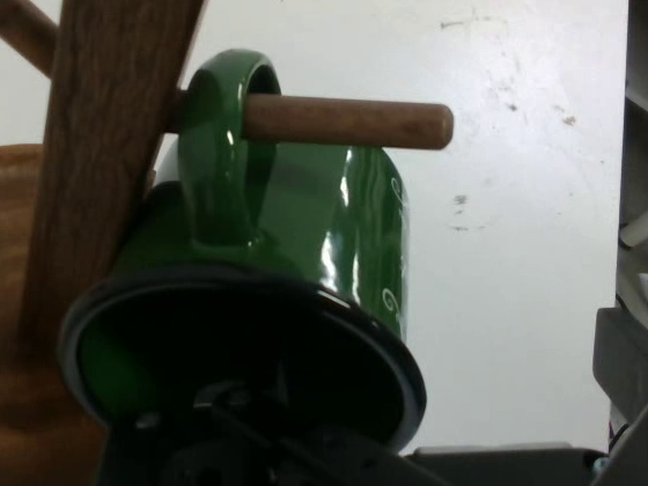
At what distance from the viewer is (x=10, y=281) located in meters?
0.250

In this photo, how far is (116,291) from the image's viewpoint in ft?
0.506

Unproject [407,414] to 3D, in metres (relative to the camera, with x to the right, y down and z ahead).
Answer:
(0.021, 0.042, 0.171)

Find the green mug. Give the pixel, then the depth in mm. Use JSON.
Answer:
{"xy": [301, 243], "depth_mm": 158}

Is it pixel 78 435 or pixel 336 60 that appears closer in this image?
pixel 78 435

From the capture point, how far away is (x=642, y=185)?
138.1 centimetres

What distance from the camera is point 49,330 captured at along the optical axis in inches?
9.18

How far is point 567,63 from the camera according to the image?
1.638 feet

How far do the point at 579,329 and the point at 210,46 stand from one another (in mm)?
243

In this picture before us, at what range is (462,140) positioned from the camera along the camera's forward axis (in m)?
0.410

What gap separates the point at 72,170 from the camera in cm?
16.7

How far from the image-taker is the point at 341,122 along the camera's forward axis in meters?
0.148

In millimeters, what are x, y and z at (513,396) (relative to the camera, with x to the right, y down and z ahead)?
(90, 73, 335)

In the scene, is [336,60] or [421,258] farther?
[336,60]

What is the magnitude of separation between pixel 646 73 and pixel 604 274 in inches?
37.77

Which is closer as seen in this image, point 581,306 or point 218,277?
point 218,277

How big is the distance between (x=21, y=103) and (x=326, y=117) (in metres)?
0.193

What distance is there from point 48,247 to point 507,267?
0.825 ft
